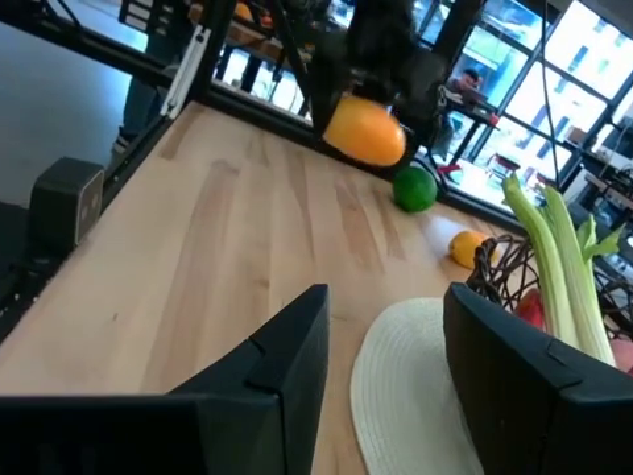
Question: What's the camera depth reading for the point at column 41, row 273?
(a) 20.3 cm
(b) 28.7 cm
(c) 14.3 cm
Answer: (b) 28.7 cm

Question: What's farther from the viewpoint: the point at column 512, row 66 or the point at column 11, row 172?
(a) the point at column 11, row 172
(b) the point at column 512, row 66
Answer: (b) the point at column 512, row 66

Question: Would you say the point at column 251, row 199 is behind the point at column 358, row 206, depth-wise, from the camera's view?
(a) Yes
(b) No
Answer: (b) No

